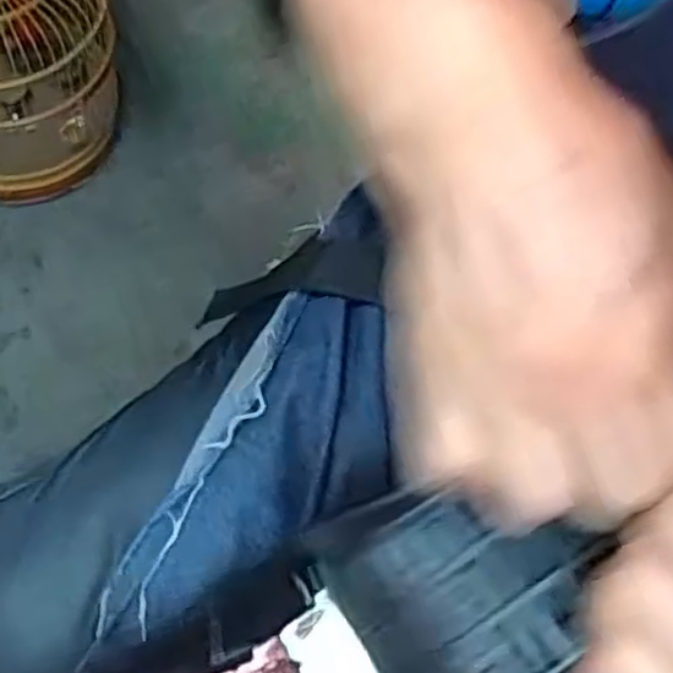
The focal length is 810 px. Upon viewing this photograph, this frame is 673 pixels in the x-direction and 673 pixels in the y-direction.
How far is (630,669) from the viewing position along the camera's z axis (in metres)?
0.255

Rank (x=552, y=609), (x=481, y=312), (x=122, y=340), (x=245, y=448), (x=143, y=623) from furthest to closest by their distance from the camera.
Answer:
(x=122, y=340), (x=245, y=448), (x=143, y=623), (x=552, y=609), (x=481, y=312)

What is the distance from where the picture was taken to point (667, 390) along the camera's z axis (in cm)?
24.3

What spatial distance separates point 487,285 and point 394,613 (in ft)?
0.410

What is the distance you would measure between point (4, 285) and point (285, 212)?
1.631ft

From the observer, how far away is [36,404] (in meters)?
1.146

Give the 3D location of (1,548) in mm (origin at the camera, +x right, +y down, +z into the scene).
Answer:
(-166, 106, 377)

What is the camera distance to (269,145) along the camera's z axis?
143.7 cm

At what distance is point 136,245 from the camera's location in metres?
1.349

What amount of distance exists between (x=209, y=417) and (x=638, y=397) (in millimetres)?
201

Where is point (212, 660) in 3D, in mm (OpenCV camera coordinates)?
(-49, 125, 310)

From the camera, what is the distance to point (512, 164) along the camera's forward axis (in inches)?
9.72

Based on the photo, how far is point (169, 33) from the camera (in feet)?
5.531

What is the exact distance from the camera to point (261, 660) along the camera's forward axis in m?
0.316

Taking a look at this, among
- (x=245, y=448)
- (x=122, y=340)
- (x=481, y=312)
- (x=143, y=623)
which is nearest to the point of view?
(x=481, y=312)

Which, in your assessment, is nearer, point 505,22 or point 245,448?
point 505,22

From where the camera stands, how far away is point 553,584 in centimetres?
29.1

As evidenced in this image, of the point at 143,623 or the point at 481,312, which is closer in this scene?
the point at 481,312

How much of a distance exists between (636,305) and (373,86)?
0.098 m

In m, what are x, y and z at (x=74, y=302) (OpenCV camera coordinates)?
(-0.433, -0.056, 1.277)

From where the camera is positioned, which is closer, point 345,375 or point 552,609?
point 552,609

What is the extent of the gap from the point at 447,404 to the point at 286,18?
134mm

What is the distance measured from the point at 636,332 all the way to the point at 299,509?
0.193 m
